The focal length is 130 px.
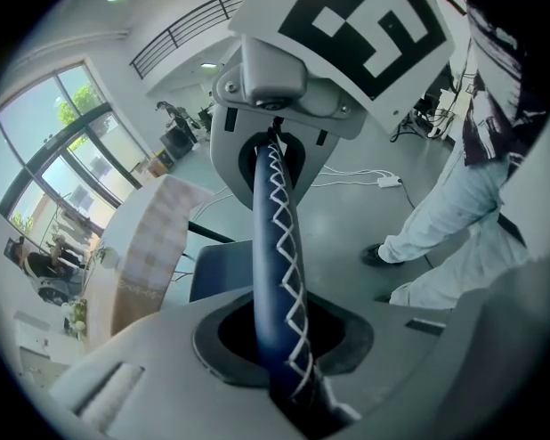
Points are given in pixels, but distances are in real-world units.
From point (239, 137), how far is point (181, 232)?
0.500m

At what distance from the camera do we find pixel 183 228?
0.463 m

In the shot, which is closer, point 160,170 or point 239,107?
point 239,107

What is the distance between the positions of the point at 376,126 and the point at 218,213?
2668mm

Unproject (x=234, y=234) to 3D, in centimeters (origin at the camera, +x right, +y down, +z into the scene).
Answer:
(-36.9, 13.4, 119.2)

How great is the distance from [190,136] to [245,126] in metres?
4.766

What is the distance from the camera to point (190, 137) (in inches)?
129.94

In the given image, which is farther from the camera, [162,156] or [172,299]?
[162,156]

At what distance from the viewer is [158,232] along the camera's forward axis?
0.355 m

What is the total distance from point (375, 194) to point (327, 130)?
124.5 cm

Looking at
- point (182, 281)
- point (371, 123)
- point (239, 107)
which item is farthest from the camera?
point (371, 123)

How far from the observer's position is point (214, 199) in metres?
1.581

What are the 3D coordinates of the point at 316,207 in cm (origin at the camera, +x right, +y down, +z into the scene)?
(34.7, -10.1, 109.6)

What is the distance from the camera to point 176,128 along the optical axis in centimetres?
294.1

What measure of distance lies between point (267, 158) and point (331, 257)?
894 millimetres

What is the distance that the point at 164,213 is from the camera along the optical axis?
39.6 centimetres

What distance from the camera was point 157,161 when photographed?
8.992 ft

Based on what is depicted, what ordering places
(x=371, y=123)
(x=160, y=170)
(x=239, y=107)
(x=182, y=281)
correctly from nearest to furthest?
(x=239, y=107), (x=182, y=281), (x=371, y=123), (x=160, y=170)

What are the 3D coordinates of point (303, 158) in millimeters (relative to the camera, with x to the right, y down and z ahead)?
(22, -47, 97)

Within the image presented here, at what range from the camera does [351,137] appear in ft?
0.278

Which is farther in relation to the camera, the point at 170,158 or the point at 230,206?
the point at 170,158

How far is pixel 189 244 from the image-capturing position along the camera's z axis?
1.298 meters

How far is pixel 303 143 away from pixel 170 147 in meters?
4.865
